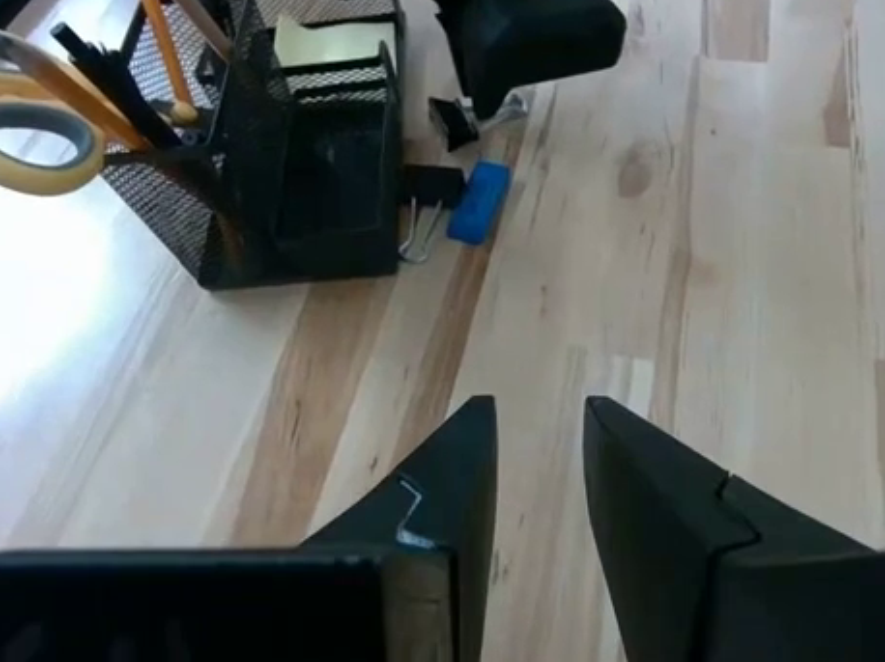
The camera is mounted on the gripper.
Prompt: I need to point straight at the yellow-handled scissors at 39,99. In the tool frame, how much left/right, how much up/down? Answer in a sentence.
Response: The alignment correction needed for the yellow-handled scissors at 39,99 in the gripper's own frame is 165 mm to the left and 54 mm up.

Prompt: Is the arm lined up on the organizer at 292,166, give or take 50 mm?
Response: No.

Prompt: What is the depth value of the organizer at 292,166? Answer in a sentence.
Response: Relative to the camera, the organizer at 292,166 sits at a depth of 331 mm.

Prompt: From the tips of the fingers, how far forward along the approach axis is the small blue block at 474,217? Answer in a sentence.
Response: Only counting the approach direction, the small blue block at 474,217 is forward of the fingertip plane by 231 mm.

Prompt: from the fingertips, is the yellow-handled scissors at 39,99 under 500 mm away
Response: Yes.

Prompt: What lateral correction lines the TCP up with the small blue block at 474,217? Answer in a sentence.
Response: To line the gripper up with the small blue block at 474,217, it needs to move 21 mm to the left.

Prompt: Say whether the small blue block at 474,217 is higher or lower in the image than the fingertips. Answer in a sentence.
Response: The small blue block at 474,217 is higher in the image.

